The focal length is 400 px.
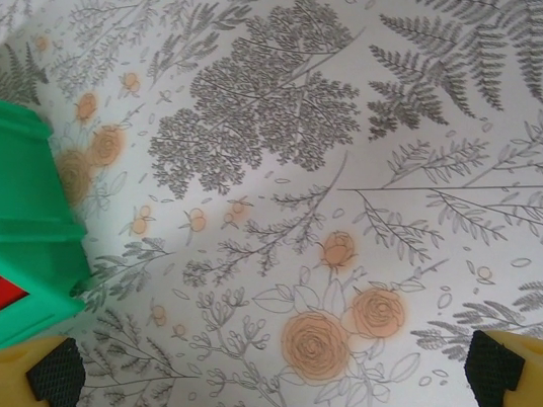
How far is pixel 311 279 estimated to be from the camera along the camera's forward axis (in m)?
0.226

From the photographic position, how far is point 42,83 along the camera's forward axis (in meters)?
0.322

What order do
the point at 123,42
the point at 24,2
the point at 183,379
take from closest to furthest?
the point at 183,379 < the point at 123,42 < the point at 24,2

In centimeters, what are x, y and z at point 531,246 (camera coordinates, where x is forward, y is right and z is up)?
(18.7, 12.4, -2.0)

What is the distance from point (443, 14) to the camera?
0.209 metres

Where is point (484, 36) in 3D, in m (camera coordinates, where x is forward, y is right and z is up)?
(0.201, 0.109, 0.085)

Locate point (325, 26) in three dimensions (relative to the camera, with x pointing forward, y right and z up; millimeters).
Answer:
(233, 32, 105)

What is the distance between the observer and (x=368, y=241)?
21.6 centimetres

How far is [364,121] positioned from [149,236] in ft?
0.524

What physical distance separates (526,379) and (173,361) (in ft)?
0.741

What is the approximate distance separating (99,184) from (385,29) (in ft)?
0.722

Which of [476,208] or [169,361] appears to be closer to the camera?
[476,208]

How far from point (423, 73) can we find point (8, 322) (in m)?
0.301

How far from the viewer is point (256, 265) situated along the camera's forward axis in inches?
9.43

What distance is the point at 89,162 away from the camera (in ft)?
0.971

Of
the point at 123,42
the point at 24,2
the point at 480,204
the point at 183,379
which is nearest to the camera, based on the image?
the point at 480,204

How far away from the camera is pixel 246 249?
0.243m

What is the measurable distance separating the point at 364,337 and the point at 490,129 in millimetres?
126

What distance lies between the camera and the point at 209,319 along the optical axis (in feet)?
0.818

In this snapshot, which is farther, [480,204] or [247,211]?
[247,211]

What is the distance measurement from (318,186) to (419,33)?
99 millimetres

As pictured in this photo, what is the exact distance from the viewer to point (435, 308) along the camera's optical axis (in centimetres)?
20.1

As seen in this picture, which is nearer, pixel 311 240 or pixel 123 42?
pixel 311 240
